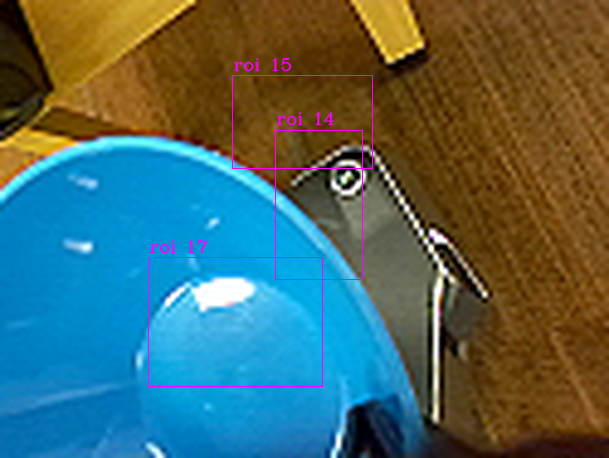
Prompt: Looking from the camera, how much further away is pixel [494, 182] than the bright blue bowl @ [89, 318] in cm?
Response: 65.9 centimeters.

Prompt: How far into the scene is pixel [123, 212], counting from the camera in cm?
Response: 16.9 centimeters.

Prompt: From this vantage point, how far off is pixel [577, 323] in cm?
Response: 78.1 centimeters.

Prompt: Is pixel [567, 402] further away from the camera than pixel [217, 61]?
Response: Nope.

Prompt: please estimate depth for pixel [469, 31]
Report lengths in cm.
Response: 88.1 centimeters.

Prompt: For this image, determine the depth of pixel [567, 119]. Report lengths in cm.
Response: 79.7 centimeters.

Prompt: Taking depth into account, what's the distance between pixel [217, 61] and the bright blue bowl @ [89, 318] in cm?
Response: 111.7 centimeters.

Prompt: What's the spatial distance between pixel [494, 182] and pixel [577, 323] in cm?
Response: 29.8 centimeters.

